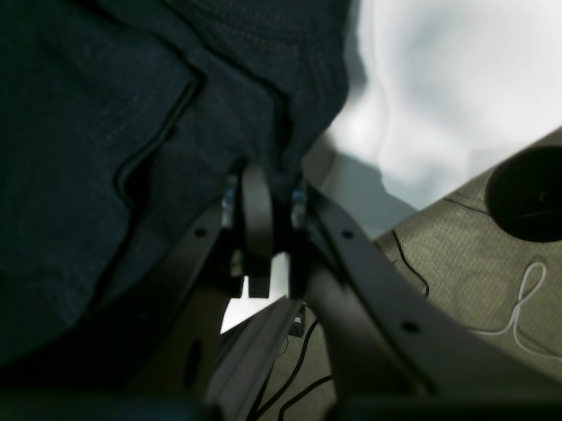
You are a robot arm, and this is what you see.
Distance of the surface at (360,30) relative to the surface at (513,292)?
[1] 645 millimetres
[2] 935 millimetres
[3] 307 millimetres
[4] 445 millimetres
[2]
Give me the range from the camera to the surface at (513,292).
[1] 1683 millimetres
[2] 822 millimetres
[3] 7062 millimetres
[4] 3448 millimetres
[2]
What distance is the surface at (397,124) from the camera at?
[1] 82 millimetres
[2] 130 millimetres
[2]
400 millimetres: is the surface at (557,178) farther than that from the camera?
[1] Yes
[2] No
[1]
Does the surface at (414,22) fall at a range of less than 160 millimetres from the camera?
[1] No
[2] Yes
[2]
